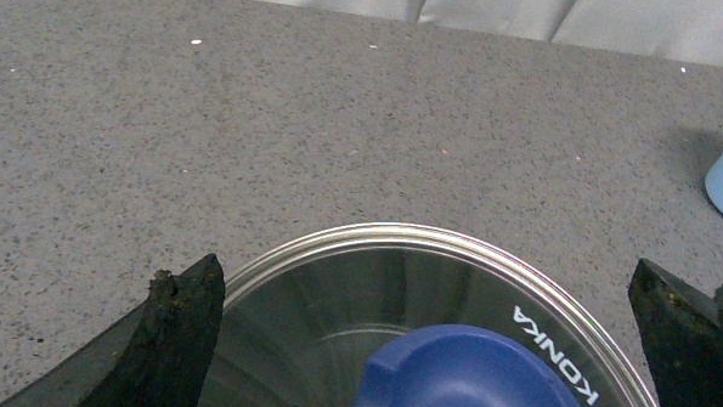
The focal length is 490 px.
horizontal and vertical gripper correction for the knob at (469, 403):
1 centimeter right, then 3 centimeters down
